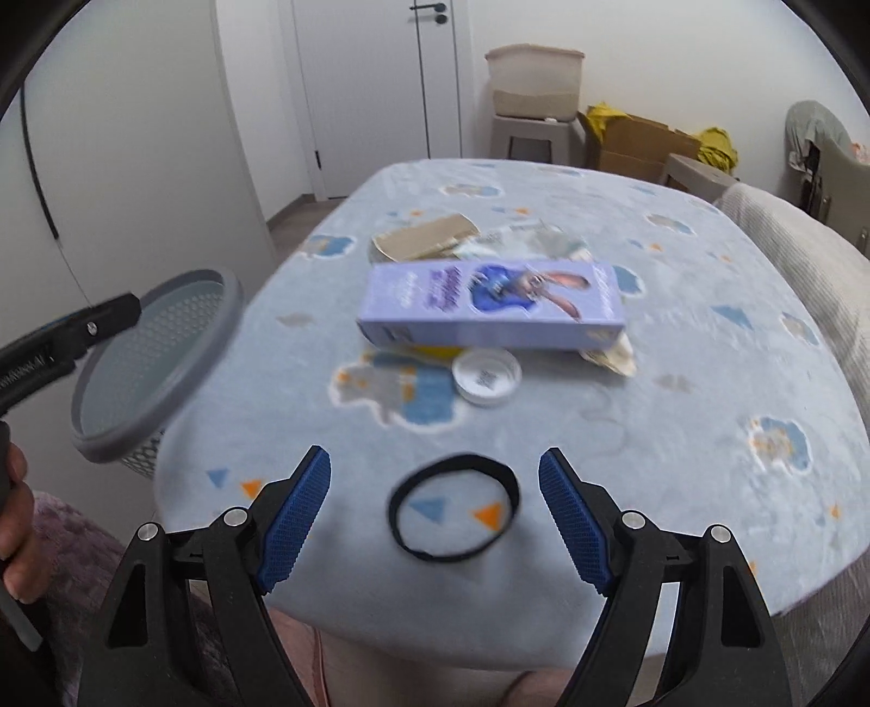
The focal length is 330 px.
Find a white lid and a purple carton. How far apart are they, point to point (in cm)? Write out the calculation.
White lid: pixel (488, 376), depth: about 20.4 cm
Purple carton: pixel (566, 305), depth: about 16.4 cm
Gap in the image plane: about 5.3 cm
Depth gap = 20.4 - 16.4 = 4.0 cm
Straight-line distance = sqrt(gap in the image plane^2 + depth gap^2) = sqrt(5.3^2 + 4.0^2) = 6.6 cm
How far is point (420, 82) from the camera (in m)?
1.091
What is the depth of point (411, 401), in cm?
19.8
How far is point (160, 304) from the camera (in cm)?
33.2
